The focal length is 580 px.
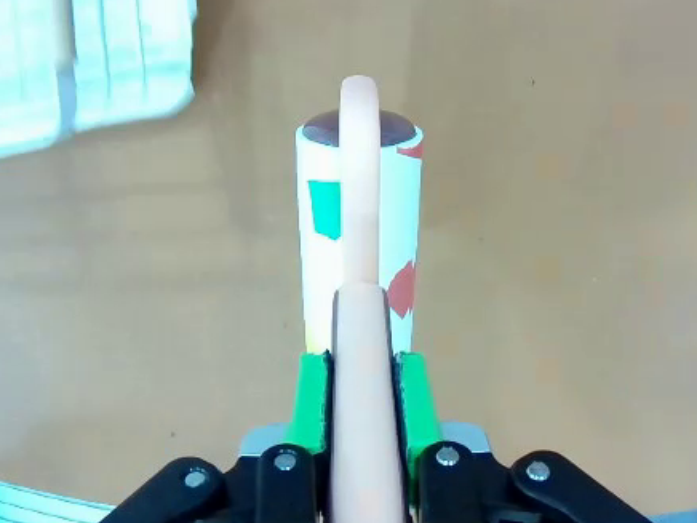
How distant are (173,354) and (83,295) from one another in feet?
0.278

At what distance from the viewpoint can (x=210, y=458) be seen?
0.432 m

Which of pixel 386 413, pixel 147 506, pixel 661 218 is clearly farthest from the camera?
pixel 661 218

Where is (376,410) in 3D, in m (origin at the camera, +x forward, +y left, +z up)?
(0.134, -0.006, -0.035)

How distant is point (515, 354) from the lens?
372 mm

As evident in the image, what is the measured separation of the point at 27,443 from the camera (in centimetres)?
46.6

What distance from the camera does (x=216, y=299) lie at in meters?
0.395

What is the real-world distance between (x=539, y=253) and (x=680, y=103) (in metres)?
0.135

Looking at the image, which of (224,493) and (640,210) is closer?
(224,493)

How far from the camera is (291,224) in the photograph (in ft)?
1.226

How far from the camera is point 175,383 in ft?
1.373

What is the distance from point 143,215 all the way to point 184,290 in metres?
0.060

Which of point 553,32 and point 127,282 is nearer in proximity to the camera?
point 553,32

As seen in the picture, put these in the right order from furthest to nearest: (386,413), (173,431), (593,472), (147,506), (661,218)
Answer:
(173,431) → (593,472) → (661,218) → (386,413) → (147,506)

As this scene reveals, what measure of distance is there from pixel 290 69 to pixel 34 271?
25.8 centimetres

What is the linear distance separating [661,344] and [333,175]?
284mm

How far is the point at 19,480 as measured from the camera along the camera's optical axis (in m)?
0.483

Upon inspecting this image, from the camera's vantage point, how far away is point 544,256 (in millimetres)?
354

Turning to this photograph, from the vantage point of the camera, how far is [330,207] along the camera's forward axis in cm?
20.2

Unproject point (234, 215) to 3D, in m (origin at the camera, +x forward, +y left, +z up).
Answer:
(0.378, 0.076, 0.030)

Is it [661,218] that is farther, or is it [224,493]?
[661,218]

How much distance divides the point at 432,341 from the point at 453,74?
172 mm

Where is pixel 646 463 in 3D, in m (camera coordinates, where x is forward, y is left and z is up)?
(0.377, -0.222, -0.154)
